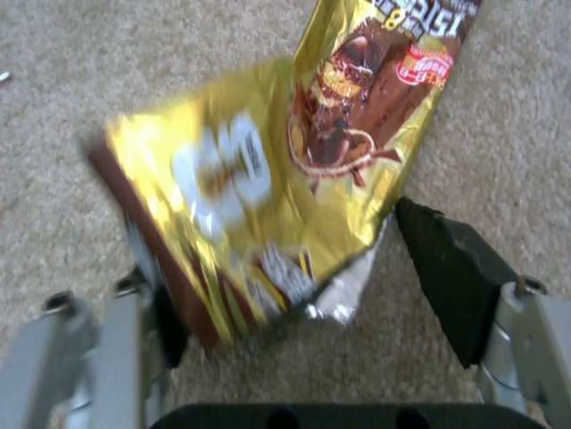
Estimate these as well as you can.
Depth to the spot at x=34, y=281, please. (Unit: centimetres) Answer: ~12.5 cm
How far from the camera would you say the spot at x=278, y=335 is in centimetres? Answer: ~11.7 cm
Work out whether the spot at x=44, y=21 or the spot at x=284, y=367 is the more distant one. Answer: the spot at x=44, y=21
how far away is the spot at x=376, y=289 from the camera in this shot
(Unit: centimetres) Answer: ~12.2 cm
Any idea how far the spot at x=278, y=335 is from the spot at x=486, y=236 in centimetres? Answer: ~9.6 cm
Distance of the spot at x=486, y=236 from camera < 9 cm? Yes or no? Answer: no
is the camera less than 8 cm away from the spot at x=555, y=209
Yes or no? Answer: no
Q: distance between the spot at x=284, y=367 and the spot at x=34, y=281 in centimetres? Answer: ~11.2 cm
